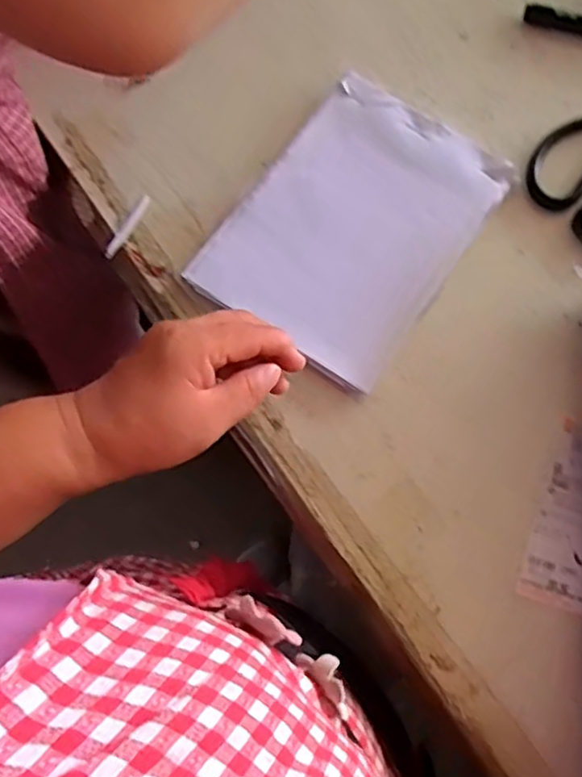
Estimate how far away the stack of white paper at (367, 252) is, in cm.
48.5
